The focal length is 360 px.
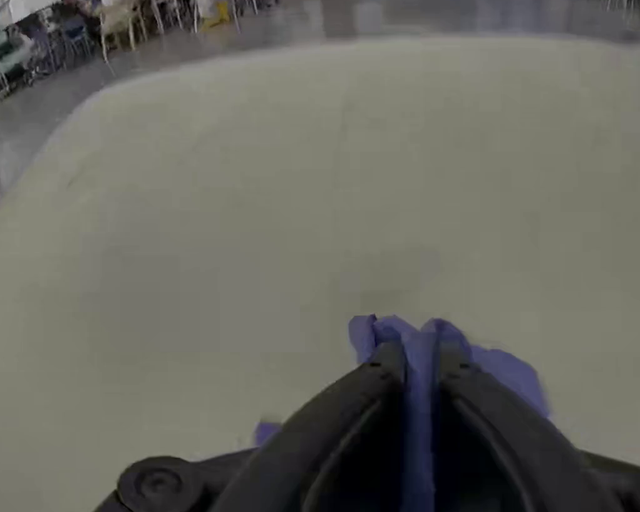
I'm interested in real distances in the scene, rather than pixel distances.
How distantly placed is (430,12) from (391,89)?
133.41 inches

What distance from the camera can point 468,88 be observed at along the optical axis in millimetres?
527

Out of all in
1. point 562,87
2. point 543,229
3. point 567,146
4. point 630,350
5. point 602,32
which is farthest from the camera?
point 602,32

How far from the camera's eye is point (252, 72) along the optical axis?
74.3 cm

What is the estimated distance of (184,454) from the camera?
0.837 feet

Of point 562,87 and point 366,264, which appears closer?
point 366,264

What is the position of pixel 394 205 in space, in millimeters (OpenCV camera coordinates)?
(80, -55, 379)

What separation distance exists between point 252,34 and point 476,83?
3.36 m

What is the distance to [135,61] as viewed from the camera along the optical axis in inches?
132.91

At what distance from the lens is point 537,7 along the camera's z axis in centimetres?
299.0

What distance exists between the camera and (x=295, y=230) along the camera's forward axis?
0.39 meters

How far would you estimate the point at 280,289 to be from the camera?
0.34 m

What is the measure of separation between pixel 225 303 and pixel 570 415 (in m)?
0.31

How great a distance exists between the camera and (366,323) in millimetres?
297

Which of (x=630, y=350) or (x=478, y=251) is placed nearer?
(x=630, y=350)

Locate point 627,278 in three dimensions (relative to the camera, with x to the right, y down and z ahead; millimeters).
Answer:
(282, 35, 248)

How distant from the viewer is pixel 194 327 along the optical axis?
0.33m

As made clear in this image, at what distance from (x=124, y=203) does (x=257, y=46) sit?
2.87 m

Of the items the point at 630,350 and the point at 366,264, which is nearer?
the point at 630,350

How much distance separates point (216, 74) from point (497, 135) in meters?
0.68

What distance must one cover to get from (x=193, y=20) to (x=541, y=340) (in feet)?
17.41

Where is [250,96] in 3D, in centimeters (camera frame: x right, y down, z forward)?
(-14.7, -29.7, 64.4)

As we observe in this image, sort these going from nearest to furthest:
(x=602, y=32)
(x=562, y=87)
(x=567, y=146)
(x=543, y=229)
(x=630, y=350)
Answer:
(x=630, y=350), (x=543, y=229), (x=567, y=146), (x=562, y=87), (x=602, y=32)
